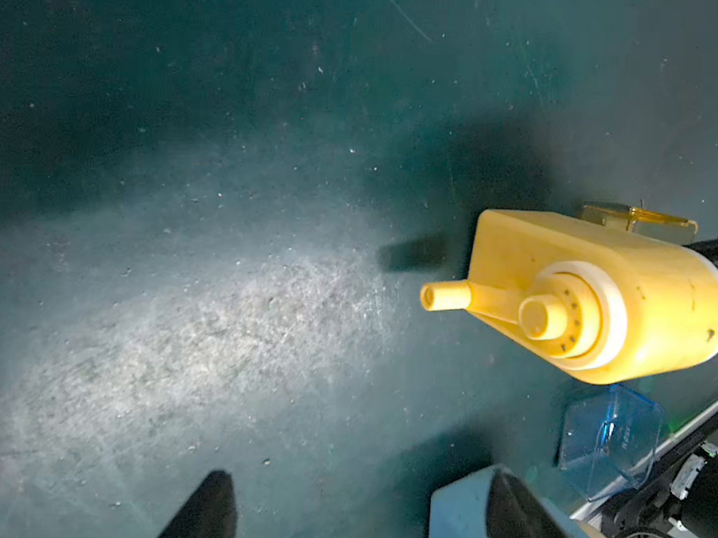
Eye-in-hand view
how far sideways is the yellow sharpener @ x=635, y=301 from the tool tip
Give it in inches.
right 3.5 in

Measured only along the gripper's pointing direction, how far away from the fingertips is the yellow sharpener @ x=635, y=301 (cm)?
6.5 cm

